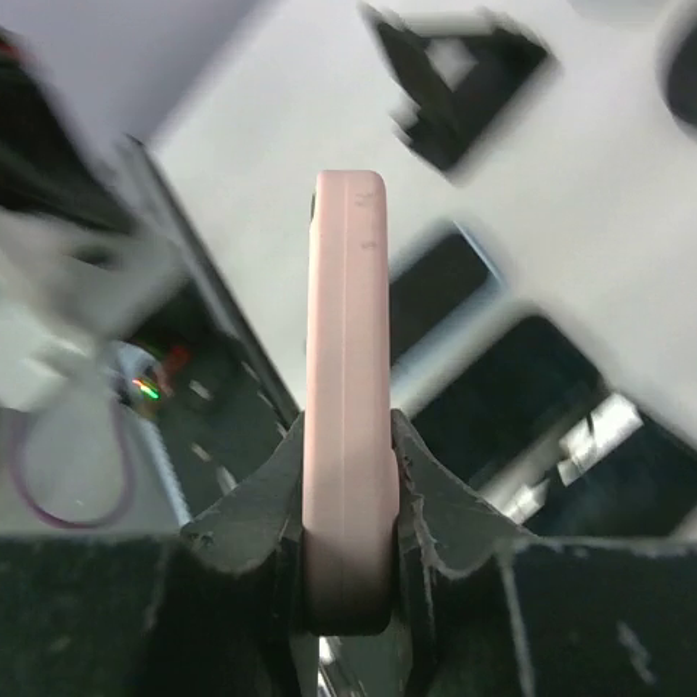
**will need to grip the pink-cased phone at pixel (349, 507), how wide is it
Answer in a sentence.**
For the pink-cased phone at pixel (349, 507), the width is 1.2 cm.

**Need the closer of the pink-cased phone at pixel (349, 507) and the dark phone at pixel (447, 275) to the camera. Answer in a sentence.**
When the pink-cased phone at pixel (349, 507) and the dark phone at pixel (447, 275) are compared by distance to the camera, the closer is the pink-cased phone.

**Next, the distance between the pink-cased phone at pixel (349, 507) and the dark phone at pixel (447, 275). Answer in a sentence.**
distance from the pink-cased phone at pixel (349, 507) to the dark phone at pixel (447, 275) is roughly 35.3 cm

